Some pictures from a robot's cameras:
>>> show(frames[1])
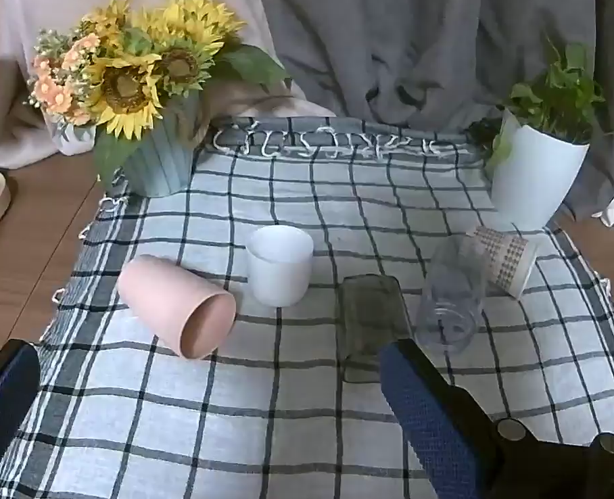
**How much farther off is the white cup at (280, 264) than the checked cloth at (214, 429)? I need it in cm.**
5.9

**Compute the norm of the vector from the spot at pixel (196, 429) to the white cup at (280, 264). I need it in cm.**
16.6

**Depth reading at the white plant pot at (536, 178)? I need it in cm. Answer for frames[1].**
50.4

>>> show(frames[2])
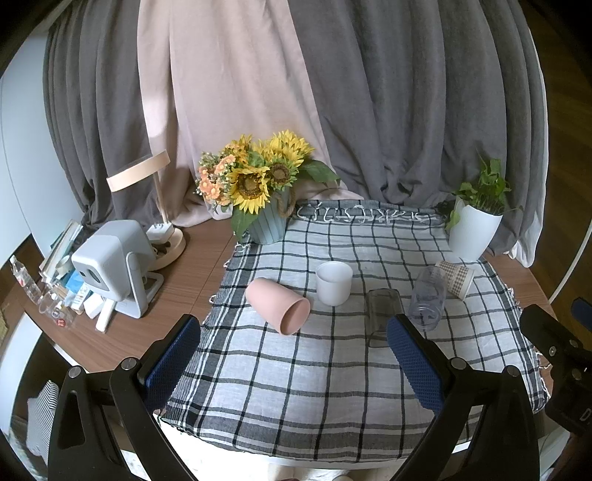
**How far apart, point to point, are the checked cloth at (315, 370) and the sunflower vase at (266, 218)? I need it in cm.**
34.8

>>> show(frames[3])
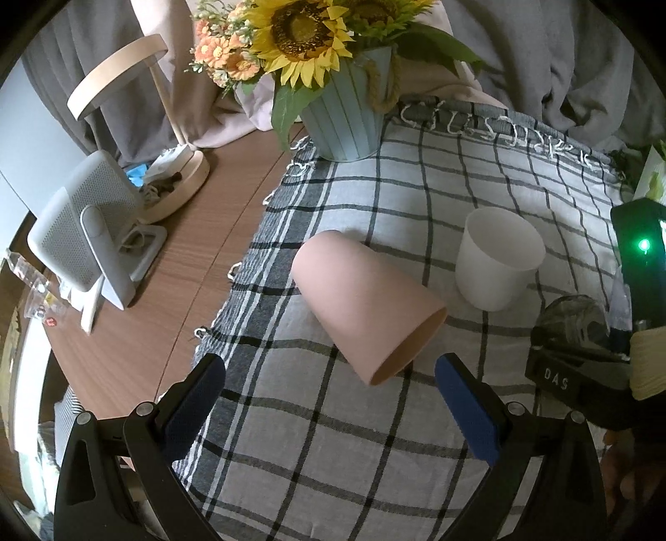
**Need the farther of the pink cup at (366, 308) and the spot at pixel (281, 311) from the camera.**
spot at pixel (281, 311)

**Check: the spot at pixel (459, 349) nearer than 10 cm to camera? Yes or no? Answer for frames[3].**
No

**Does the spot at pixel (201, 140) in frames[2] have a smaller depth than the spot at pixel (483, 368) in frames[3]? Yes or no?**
No

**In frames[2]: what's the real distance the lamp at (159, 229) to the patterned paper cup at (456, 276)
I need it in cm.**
76.9

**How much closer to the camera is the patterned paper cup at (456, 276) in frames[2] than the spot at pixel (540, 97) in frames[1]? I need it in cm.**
8.5

